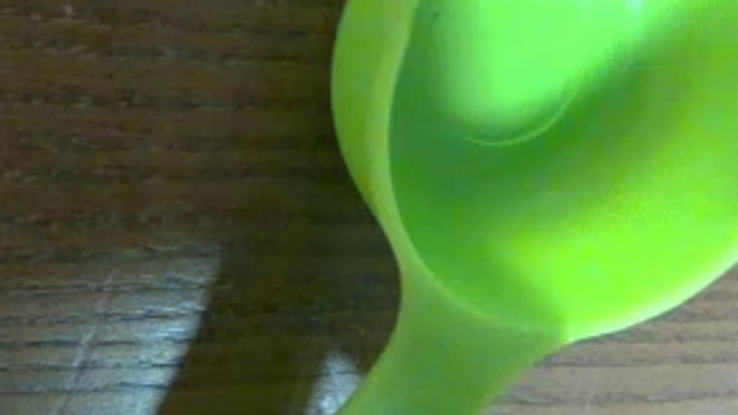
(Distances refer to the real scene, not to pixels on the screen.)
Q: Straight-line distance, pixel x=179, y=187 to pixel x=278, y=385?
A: approx. 29 mm
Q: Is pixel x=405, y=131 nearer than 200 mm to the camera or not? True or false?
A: true
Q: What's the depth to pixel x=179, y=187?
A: approx. 89 mm
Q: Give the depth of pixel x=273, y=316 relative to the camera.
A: approx. 98 mm
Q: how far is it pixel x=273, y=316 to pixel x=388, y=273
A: approx. 15 mm
